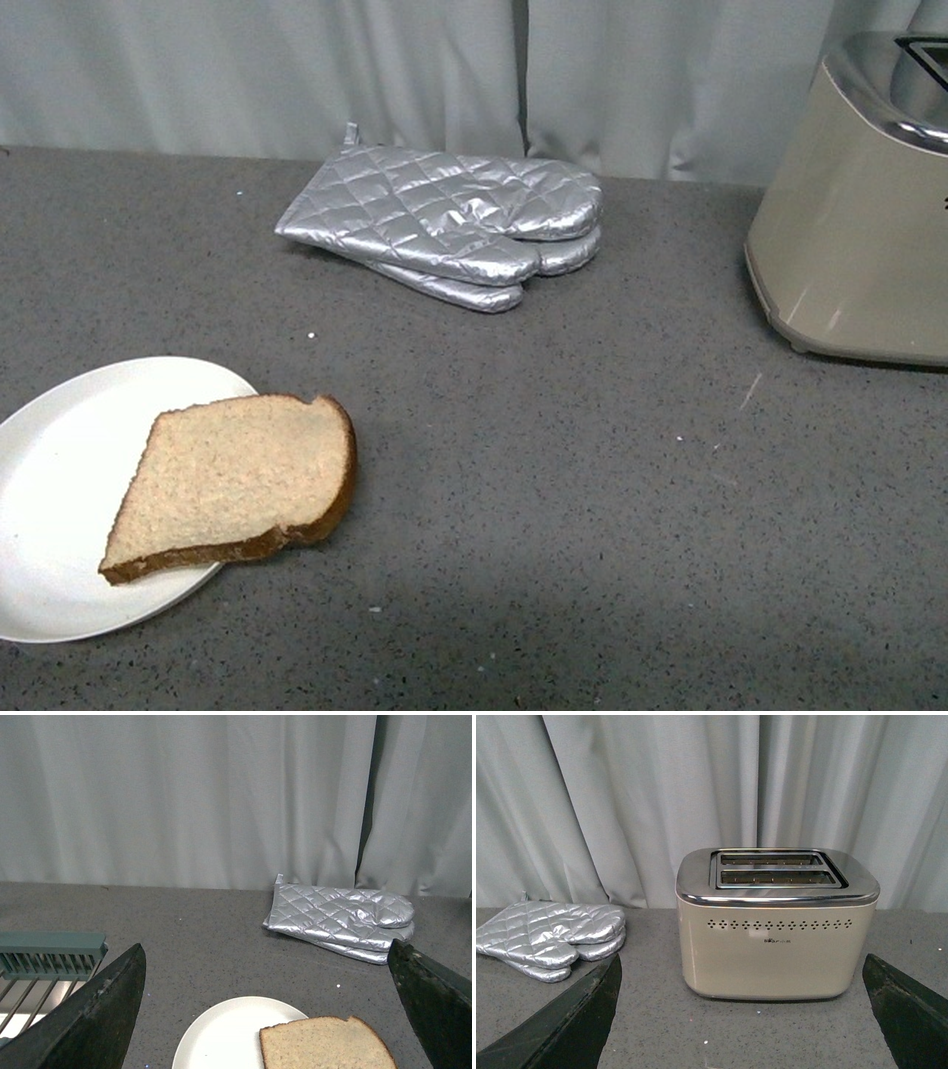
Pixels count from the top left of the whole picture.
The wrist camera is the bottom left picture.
how much left or right till im lined up with the bread at x=325, y=1046
8.9 cm to the right
How far does the hand need to go straight ahead to be even with the bread at x=325, y=1046?
around 12.0 cm
In the gripper's own coordinates, how far up or down is the bread at x=325, y=1046 from its approach axis?
24.0 cm down
